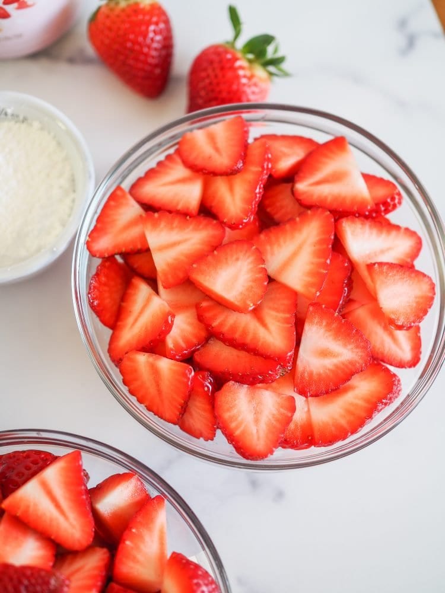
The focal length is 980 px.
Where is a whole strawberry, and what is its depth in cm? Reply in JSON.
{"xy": [234, 70], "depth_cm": 42.4}
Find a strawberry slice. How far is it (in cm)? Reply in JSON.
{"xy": [256, 323], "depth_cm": 38.4}
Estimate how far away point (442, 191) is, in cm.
45.0
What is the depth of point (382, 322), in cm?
39.7
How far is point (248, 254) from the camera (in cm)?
38.1
